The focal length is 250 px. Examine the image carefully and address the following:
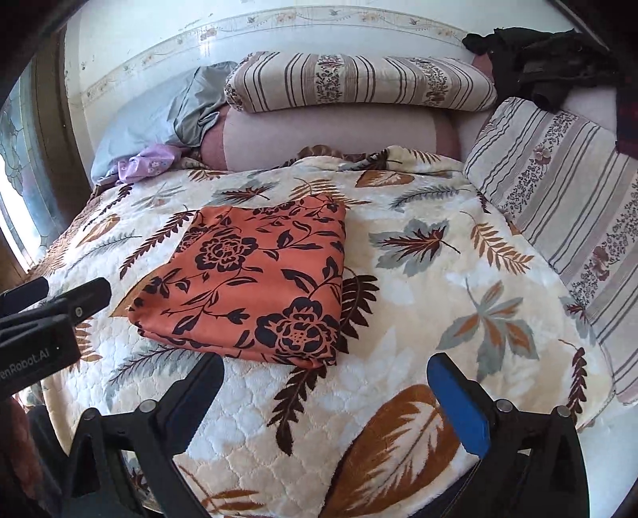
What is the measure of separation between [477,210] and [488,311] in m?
0.28

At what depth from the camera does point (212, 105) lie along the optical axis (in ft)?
1.95

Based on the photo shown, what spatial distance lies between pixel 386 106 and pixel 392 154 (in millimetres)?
171

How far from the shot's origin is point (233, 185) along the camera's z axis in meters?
0.54

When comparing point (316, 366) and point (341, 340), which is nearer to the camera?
point (316, 366)

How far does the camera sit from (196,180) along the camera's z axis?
579 millimetres

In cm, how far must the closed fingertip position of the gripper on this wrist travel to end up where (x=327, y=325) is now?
9.9

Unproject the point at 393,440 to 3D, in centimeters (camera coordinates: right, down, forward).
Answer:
(6.2, 14.2, 17.9)

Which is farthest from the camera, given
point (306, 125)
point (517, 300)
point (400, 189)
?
point (306, 125)

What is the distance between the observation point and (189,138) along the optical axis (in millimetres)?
580

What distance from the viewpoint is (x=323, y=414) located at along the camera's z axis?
19.7 centimetres

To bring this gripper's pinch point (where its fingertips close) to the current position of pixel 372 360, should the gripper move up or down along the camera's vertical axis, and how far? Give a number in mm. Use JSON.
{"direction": "down", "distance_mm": 44}

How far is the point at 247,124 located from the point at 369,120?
1.118 ft

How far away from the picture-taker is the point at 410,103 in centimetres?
51.6

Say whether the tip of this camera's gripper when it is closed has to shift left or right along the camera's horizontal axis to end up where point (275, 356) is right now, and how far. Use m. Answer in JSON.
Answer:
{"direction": "left", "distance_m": 0.045}

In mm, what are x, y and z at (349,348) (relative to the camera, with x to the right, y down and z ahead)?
(26, 70, 247)

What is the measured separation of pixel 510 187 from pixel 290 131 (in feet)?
1.92

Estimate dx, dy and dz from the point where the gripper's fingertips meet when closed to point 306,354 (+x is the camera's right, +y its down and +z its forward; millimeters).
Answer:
(-17, 29, 84)

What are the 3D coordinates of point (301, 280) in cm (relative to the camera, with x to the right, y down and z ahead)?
(-2.3, 0.0, 25.8)

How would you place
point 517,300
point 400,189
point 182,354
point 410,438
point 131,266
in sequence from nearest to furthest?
point 410,438, point 182,354, point 517,300, point 131,266, point 400,189

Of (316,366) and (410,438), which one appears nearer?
(410,438)

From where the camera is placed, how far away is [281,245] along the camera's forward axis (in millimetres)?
298

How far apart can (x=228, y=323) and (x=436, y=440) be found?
0.23 m

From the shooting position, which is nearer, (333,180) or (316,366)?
(316,366)

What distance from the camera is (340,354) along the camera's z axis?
0.793 ft

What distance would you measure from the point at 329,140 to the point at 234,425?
0.66m

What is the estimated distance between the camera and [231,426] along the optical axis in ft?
0.61
